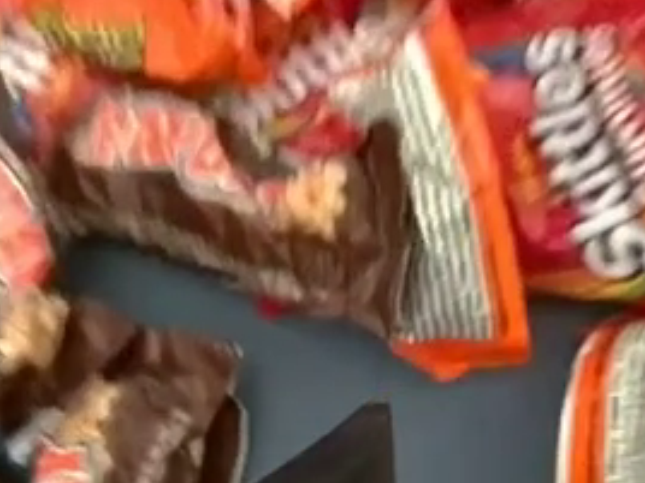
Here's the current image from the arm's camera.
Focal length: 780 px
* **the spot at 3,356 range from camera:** 0.16 meters
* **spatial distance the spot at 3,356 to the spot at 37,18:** 0.08 meters
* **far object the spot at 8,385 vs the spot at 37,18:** The spot at 37,18
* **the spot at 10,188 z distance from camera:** 0.17 meters
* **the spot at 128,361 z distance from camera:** 0.17 meters
